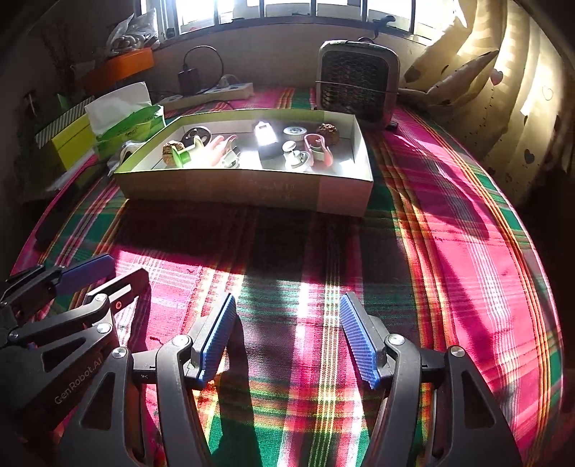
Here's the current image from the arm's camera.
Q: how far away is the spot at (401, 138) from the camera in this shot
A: Roughly 26.7 cm
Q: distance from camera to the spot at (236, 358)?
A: Roughly 10.5 cm
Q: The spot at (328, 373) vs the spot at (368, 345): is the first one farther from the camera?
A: Yes
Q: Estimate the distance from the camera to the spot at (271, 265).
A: Roughly 14.3 cm
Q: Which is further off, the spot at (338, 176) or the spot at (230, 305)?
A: The spot at (338, 176)
